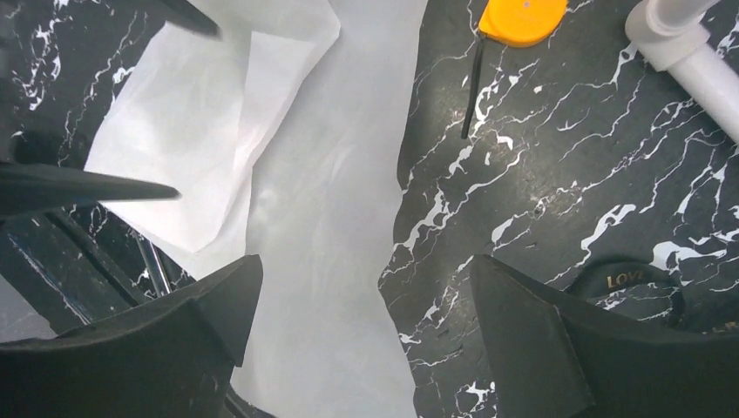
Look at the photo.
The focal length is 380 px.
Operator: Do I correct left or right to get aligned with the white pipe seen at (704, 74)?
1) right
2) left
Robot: 1) right
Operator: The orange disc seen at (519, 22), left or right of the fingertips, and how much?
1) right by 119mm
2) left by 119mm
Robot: 1) right by 119mm
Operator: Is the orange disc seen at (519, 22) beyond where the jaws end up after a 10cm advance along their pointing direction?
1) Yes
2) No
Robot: 1) Yes
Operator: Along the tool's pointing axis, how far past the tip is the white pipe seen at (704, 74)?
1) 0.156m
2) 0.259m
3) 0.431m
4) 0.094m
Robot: 1) 0.156m
